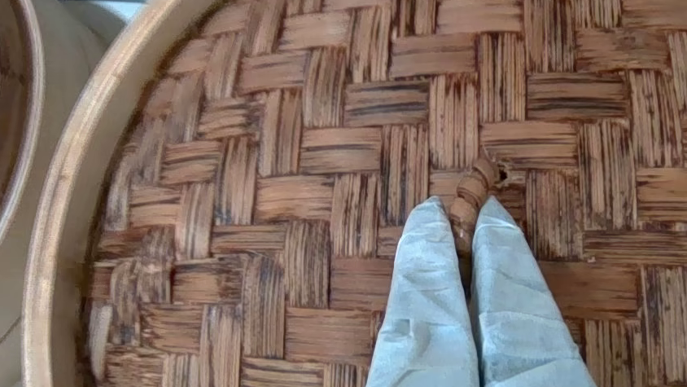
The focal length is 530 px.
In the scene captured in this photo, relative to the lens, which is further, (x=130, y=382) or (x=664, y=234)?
(x=130, y=382)

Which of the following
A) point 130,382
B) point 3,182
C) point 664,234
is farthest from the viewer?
point 3,182

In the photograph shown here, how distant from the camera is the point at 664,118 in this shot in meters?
0.148

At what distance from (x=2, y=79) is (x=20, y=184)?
53 millimetres

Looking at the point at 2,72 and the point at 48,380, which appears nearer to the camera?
the point at 48,380

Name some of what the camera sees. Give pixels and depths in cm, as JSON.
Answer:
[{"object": "weave", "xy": [625, 133], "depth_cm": 15.0}]

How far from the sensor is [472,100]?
0.171 m

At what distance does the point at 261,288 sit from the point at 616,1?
0.150 m

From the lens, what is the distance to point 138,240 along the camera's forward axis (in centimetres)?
20.3

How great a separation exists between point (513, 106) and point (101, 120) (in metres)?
0.158

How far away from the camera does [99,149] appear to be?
221mm

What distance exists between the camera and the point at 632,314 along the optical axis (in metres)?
0.135

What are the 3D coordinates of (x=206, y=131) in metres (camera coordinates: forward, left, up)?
(0.208, 0.050, 0.023)

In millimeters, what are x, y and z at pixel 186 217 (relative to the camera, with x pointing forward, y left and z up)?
(197, 55, -9)

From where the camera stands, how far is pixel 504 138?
162mm

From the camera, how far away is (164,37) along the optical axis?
0.223 metres

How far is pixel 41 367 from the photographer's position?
19.4 cm

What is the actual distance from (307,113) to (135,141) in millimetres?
75
